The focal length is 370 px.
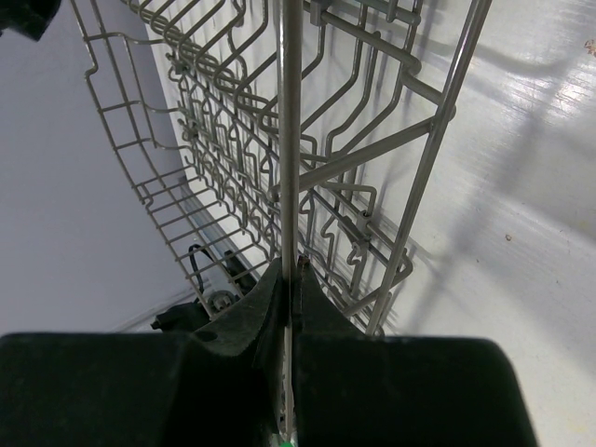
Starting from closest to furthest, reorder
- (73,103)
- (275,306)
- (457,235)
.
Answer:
(275,306) → (457,235) → (73,103)

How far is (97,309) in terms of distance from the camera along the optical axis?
0.749 m

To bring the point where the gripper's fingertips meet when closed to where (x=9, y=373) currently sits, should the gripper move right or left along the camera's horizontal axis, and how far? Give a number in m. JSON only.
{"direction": "left", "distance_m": 0.020}

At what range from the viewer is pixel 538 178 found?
0.132m

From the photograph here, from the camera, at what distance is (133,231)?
0.693 m

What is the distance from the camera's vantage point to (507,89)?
5.04 inches

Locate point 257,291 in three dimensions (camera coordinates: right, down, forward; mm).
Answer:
(-14, 20, 104)

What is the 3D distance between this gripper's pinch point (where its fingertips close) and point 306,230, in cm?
15.6

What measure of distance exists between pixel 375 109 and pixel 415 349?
0.170m

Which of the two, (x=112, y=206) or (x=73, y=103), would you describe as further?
(x=112, y=206)

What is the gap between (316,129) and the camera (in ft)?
0.780

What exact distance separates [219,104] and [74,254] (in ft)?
1.615

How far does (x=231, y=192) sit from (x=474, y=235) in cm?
31.9

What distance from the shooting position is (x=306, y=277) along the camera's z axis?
11.7 centimetres

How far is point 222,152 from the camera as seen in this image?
39.8cm

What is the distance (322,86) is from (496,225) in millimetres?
124

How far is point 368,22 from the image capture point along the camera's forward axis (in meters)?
0.167

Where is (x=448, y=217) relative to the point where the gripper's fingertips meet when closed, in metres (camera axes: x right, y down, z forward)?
(0.074, -0.020, 0.026)

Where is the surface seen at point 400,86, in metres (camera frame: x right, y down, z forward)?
(0.044, -0.062, 0.166)

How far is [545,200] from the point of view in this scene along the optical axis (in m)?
0.133

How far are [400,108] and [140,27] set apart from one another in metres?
0.473

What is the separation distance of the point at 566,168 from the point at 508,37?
0.158ft

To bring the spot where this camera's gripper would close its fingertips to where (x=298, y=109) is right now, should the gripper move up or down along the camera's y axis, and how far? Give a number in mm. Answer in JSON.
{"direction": "up", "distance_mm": 43}

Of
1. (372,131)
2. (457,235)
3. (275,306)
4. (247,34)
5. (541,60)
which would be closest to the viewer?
(275,306)

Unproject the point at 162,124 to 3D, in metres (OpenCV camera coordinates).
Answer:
(-0.237, -0.161, 0.602)

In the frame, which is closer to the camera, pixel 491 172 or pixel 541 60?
pixel 541 60

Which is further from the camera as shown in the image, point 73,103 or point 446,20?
point 73,103
